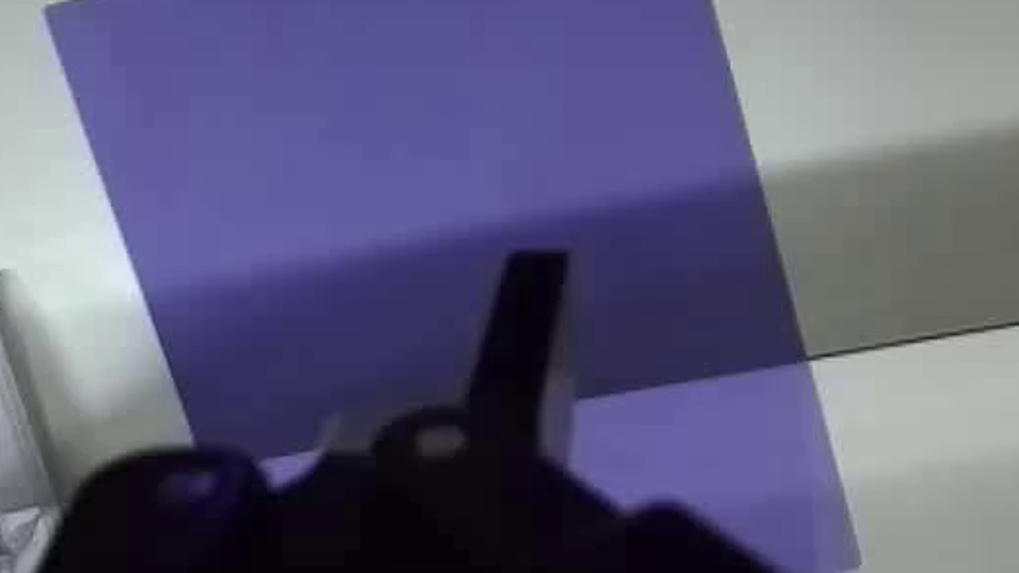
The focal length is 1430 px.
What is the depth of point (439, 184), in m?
0.593
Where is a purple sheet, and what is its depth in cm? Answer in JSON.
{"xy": [415, 92], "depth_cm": 58.5}
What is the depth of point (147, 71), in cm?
57.6
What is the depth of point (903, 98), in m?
0.600
